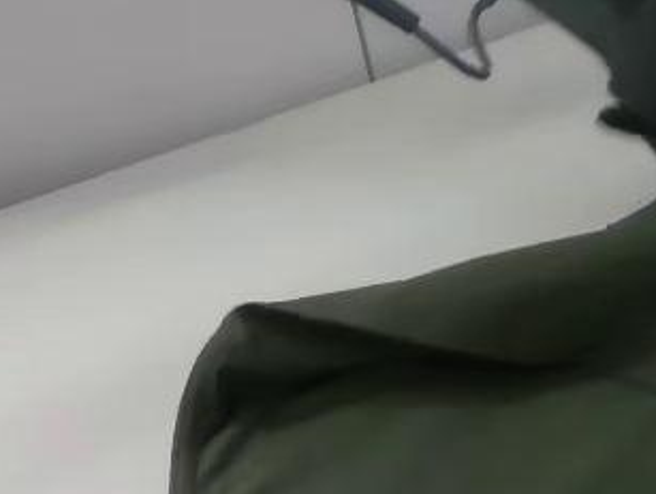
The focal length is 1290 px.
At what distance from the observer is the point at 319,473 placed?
463 mm

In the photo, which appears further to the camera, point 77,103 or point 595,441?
point 77,103

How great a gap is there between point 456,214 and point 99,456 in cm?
21.9

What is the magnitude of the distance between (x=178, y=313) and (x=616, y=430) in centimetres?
25.4

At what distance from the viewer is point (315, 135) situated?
31.72 inches

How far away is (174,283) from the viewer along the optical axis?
0.66m

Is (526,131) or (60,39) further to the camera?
(60,39)

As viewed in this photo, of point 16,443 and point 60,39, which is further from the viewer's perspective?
point 60,39

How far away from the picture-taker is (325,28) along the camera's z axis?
86.9cm

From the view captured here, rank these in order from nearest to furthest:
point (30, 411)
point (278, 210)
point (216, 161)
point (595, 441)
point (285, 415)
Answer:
point (595, 441)
point (285, 415)
point (30, 411)
point (278, 210)
point (216, 161)

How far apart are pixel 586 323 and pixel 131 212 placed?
34.4cm

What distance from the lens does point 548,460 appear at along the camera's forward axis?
1.424 ft

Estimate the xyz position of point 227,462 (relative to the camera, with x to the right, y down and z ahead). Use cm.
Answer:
(-3.7, 8.0, 48.3)

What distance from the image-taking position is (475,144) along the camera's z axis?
2.382 feet

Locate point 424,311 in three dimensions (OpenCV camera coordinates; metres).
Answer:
(0.038, 0.026, 0.515)

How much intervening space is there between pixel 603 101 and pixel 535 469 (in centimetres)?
35.2

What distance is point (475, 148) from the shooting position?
0.72m

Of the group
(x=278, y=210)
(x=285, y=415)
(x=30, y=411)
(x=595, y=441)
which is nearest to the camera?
(x=595, y=441)

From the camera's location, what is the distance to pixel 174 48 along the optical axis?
33.38 inches

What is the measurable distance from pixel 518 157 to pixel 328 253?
125 mm

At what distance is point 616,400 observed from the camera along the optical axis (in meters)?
0.46

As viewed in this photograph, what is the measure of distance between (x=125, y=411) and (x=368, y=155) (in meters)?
0.26

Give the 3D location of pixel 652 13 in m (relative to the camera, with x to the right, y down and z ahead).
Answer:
(0.113, -0.081, 0.444)
